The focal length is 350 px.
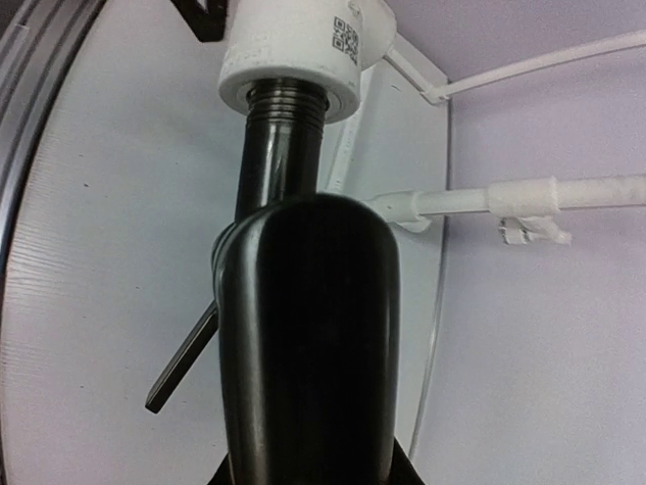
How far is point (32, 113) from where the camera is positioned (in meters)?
0.258

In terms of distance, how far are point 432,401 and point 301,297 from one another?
0.740 metres

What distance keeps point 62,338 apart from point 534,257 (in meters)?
0.734

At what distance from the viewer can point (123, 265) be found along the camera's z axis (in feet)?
1.093

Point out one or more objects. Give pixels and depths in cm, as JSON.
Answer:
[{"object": "elbow socket", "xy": [293, 58], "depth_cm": 6.9}, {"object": "faucet", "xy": [303, 344], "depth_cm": 5.2}]

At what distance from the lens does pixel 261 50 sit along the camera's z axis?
0.227 ft

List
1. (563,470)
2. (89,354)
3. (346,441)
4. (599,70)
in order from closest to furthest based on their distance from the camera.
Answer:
(346,441)
(89,354)
(563,470)
(599,70)

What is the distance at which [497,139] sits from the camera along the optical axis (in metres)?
0.693

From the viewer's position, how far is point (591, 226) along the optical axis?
504mm

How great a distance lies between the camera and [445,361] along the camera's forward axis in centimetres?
67.5

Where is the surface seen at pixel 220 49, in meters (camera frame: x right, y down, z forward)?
(-0.135, -0.257, 0.407)

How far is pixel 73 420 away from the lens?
28.0 cm

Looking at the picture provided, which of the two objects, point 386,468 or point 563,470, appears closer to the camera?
point 386,468

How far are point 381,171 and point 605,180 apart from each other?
1.330 ft

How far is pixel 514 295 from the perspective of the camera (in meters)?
0.597

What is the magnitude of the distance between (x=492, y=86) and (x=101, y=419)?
962 millimetres

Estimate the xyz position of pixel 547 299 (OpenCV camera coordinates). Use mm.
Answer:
(408, 103, 545)

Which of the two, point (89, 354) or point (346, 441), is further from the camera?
point (89, 354)
